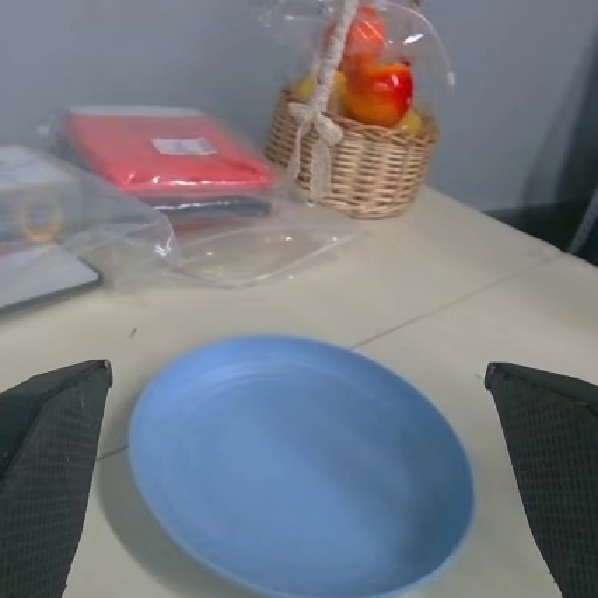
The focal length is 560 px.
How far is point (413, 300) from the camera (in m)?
0.508
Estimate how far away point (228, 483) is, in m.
0.294
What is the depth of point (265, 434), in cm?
33.0
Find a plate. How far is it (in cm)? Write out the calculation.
Position in the image: (297, 469)
Opposite edges: (143, 391), (456, 548)
Span in the image = sqrt((456 - 143)^2 + (548 - 391)^2) = 350 px
Physical span ≈ 18.3 cm
Distance = focal length * physical span / span in the image = 560 * 18.3 / 350 = 29.3 cm
